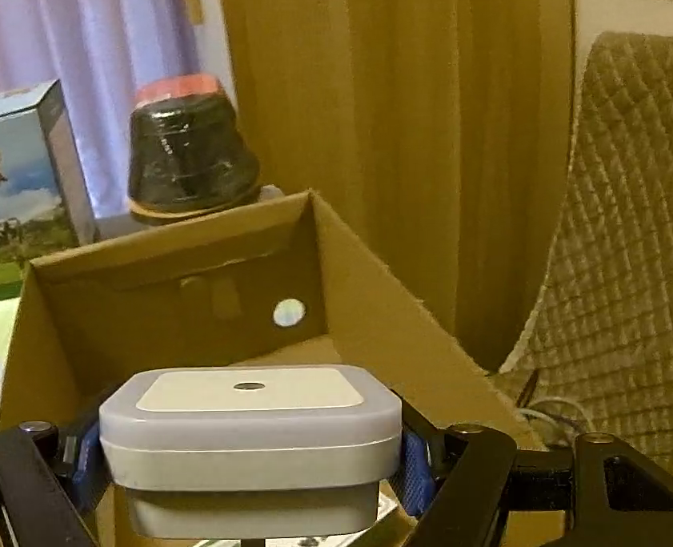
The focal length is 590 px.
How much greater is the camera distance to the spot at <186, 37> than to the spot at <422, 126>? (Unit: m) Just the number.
0.569

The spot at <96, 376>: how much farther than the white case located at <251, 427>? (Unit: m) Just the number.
0.340

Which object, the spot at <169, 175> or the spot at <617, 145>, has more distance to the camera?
spot at <617, 145>

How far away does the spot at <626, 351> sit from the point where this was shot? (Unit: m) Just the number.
0.699

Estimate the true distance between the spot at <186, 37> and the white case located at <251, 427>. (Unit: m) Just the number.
1.446

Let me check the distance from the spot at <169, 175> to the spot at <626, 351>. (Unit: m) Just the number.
0.582

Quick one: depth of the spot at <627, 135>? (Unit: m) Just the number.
0.658

